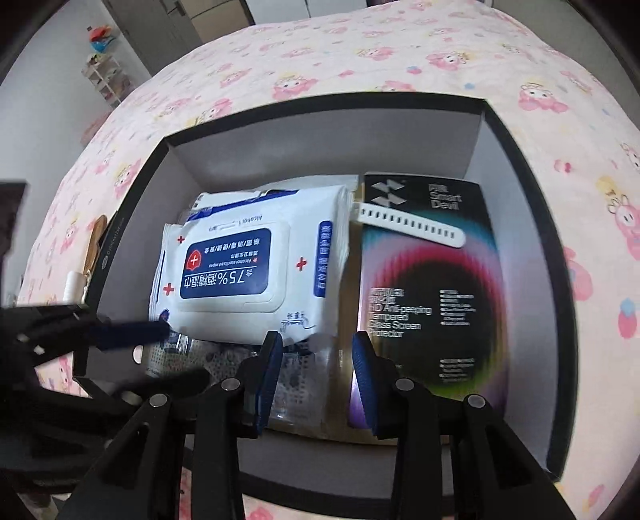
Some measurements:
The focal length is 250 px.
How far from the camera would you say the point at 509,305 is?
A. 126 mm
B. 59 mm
A. 126 mm
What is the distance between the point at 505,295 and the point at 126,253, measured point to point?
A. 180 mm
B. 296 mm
B. 296 mm
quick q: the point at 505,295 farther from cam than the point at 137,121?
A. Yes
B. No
B. No
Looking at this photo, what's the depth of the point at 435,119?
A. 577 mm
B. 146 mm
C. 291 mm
B. 146 mm
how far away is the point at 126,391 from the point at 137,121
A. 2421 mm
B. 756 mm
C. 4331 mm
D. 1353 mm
B. 756 mm
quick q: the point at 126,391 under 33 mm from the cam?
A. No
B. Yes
A. No
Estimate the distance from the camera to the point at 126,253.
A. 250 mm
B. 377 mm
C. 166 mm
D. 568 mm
C. 166 mm
